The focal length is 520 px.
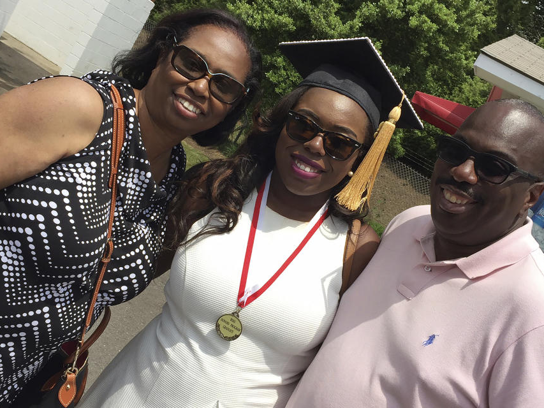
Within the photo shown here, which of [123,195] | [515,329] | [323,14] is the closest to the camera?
[515,329]

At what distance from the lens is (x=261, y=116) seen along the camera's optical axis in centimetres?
262

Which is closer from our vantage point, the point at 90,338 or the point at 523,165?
the point at 523,165

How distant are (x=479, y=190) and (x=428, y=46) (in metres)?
10.0

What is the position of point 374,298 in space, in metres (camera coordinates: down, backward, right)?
(0.38, -2.08, 0.41)

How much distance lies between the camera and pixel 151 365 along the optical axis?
2253 mm

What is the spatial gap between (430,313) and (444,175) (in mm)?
510

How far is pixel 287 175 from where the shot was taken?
2.36 meters

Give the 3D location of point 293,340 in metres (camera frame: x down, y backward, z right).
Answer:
(0.57, -2.17, 0.09)

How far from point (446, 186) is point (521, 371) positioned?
68 centimetres

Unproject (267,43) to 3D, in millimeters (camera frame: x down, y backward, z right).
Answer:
(-3240, -10477, -90)

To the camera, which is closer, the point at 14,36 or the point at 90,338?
the point at 90,338

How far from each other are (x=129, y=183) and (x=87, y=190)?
0.23 m

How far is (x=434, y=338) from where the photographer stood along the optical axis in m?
1.76

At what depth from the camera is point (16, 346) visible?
2.00 meters

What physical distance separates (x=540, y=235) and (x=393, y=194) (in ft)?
12.0

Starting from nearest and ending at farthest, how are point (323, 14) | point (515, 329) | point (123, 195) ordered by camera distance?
point (515, 329)
point (123, 195)
point (323, 14)

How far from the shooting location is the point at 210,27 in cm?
227

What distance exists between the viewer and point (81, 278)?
2.01m

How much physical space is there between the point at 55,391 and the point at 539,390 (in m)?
1.93

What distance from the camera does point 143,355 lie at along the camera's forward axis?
7.56 ft

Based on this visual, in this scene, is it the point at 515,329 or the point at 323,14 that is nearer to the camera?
the point at 515,329

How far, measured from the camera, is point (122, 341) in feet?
13.0
